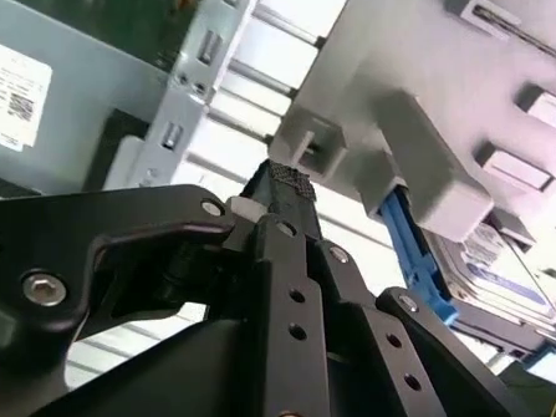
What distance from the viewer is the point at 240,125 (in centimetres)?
37.2

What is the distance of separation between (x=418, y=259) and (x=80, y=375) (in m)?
0.393

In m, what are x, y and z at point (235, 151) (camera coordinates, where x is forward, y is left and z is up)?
(0.383, 0.033, 0.044)

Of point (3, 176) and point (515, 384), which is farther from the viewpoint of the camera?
point (515, 384)

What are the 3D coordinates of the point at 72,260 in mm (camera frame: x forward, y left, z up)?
(77, 33, -8)

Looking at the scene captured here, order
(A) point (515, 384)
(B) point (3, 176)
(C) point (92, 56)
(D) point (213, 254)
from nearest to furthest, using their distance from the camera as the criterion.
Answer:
(D) point (213, 254) → (C) point (92, 56) → (B) point (3, 176) → (A) point (515, 384)

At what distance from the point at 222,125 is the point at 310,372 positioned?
313 millimetres

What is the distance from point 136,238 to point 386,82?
11.49 inches

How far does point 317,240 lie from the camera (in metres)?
0.129

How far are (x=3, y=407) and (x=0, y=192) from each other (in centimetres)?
17.5

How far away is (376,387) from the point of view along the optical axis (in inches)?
3.32

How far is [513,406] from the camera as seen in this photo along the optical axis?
0.096m

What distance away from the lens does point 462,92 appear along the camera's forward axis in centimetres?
35.2

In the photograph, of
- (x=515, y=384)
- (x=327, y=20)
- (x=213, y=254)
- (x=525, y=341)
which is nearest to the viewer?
(x=213, y=254)

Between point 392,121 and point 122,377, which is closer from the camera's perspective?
point 122,377

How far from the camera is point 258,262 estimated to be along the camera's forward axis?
0.101 m

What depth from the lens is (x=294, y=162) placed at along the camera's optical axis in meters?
0.337

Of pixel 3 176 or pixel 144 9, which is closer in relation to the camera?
pixel 3 176

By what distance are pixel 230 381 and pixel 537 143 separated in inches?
14.24

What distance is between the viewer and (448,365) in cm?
10.3

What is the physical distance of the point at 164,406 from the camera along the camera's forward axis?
0.066m

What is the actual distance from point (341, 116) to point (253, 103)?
0.065m

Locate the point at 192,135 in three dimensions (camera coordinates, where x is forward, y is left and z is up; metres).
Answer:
(0.191, 0.033, 0.029)
